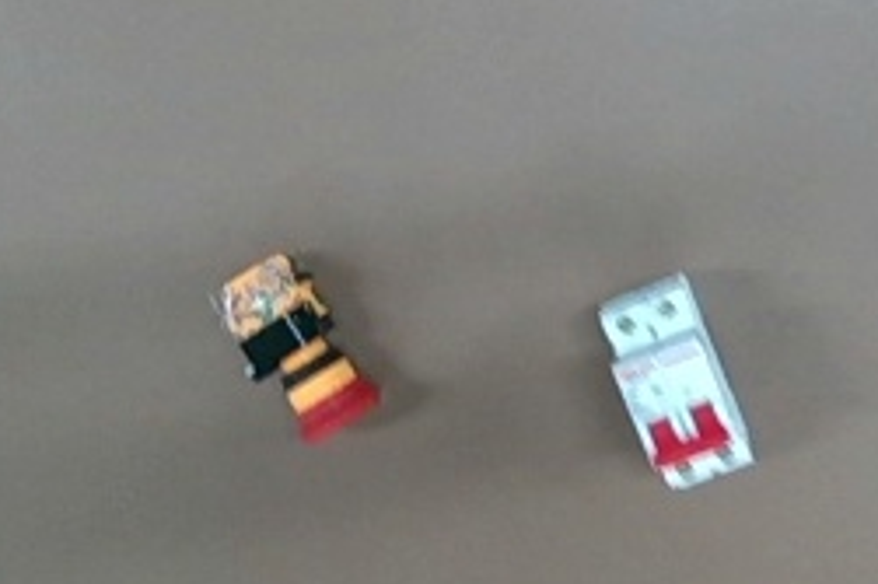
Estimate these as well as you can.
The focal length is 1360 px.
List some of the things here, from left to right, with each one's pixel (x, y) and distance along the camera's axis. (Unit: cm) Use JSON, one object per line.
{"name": "orange black toy figure", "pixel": [274, 309], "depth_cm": 55.8}
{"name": "white toy car", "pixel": [687, 417], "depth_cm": 51.7}

